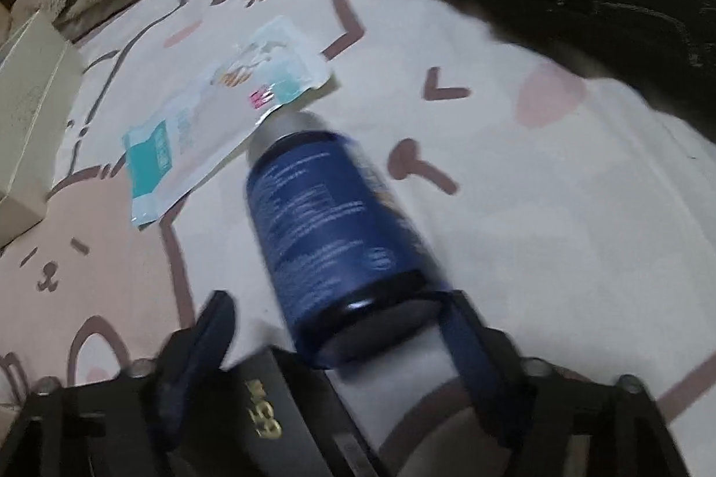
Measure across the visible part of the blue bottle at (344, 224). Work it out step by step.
Actual size ≈ 4.4 cm
Opposite edges: (264, 258), (395, 204)
Size in the image = √((395 - 264)² + (258 - 204)²) = 142 px
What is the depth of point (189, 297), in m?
0.160
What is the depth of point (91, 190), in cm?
24.0
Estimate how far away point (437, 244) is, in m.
0.129
